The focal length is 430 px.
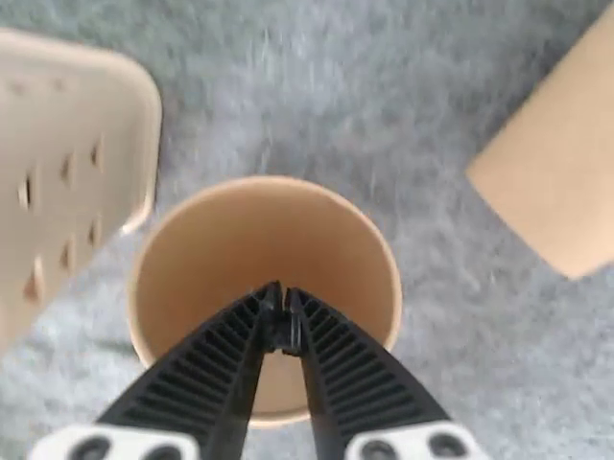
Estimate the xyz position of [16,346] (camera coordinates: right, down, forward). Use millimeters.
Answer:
(-146, 56, 211)

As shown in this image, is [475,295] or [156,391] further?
[475,295]

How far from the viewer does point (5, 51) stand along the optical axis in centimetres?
15.2

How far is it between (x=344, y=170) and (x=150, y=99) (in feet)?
0.254

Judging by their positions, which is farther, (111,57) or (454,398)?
(454,398)

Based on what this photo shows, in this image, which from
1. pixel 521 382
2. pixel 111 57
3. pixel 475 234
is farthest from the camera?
pixel 521 382

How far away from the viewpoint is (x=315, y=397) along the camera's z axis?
9.7 centimetres

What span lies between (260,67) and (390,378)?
0.383ft

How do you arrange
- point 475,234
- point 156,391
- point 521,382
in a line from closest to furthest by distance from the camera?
point 156,391
point 475,234
point 521,382

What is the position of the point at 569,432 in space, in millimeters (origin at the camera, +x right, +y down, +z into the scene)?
(133, 107, 228)

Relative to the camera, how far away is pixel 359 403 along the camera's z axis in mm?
89

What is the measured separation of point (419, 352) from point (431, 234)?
62 mm

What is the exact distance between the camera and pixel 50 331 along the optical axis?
206mm

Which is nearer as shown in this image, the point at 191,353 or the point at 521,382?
the point at 191,353

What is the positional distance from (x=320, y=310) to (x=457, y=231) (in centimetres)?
8.6

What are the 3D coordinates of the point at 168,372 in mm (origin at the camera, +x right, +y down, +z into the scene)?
(-31, 30, 91)

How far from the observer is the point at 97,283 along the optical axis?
195 millimetres

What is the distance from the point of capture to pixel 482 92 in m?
0.159

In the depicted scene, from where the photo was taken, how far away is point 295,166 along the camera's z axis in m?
0.171

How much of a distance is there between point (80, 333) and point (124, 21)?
5.56 inches

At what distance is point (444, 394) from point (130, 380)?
157 millimetres

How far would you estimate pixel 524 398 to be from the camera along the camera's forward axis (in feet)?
0.714

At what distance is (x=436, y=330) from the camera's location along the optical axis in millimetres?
201
